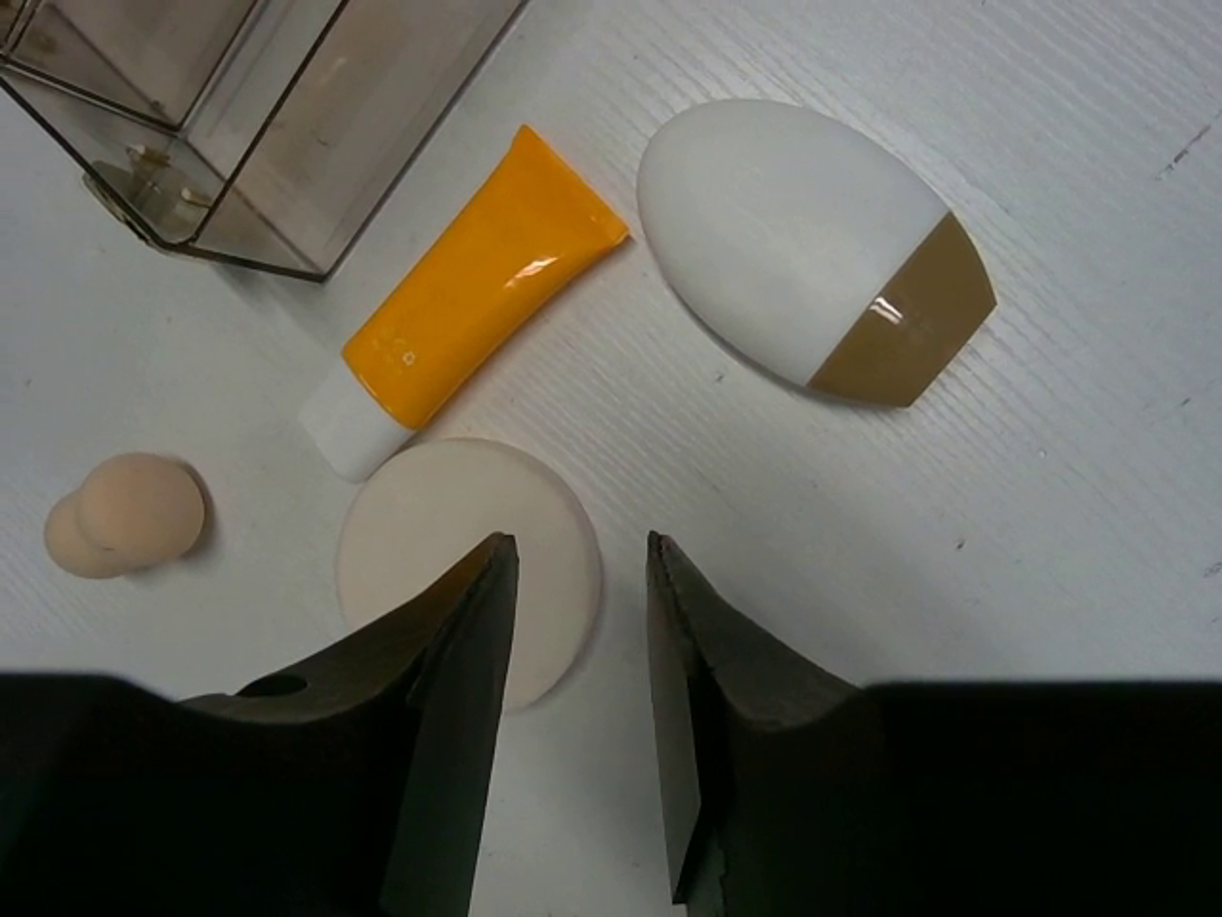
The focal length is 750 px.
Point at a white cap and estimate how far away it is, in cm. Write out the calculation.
Location: (350, 428)
Endpoints: (314, 392), (385, 461)
Size in the image = sqrt((385 - 314)^2 + (461 - 392)^2) = 99 px
Physical size: about 3.1 cm
Depth = focal length * physical size / size in the image = 750 * 3.1 / 99 = 23.5 cm
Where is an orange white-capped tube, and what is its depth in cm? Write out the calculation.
Location: (537, 224)
Endpoints: (315, 441), (580, 176)
Size in the image = sqrt((580 - 315)^2 + (441 - 176)^2) = 375 px
Physical size: about 11.4 cm
Depth = focal length * physical size / size in the image = 750 * 11.4 / 375 = 22.8 cm
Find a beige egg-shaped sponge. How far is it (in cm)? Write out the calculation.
Location: (138, 501)
Endpoints: (117, 553), (167, 459)
Size in the image = sqrt((167 - 117)^2 + (553 - 459)^2) = 106 px
Physical size: about 3.5 cm
Depth = focal length * physical size / size in the image = 750 * 3.5 / 106 = 24.8 cm
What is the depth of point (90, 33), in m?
0.264
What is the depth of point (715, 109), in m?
0.200
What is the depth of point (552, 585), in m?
0.233
